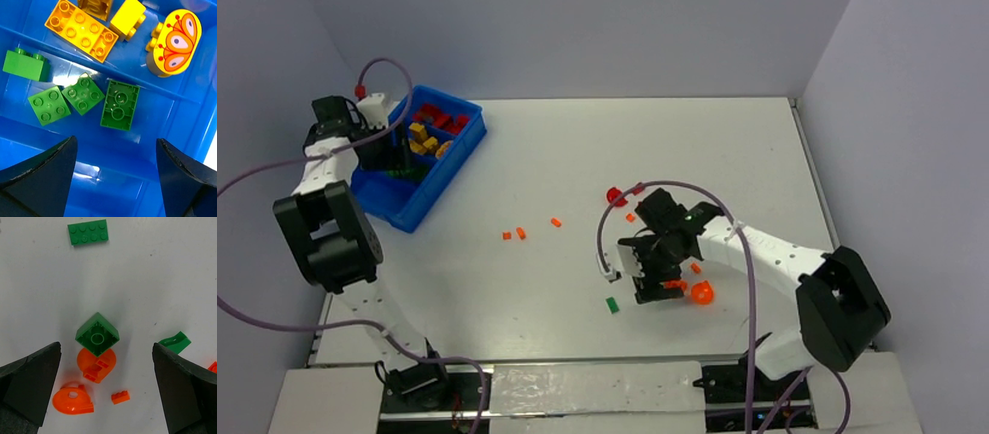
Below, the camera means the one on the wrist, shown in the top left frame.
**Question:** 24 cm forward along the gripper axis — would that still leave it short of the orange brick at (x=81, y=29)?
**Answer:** no

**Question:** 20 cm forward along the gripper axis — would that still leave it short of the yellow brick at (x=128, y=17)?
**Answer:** no

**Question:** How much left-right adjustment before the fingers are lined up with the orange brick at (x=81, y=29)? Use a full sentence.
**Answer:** To be in line with the orange brick at (x=81, y=29), the fingertips should slide 3.6 cm left.

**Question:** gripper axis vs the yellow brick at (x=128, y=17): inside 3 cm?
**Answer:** no

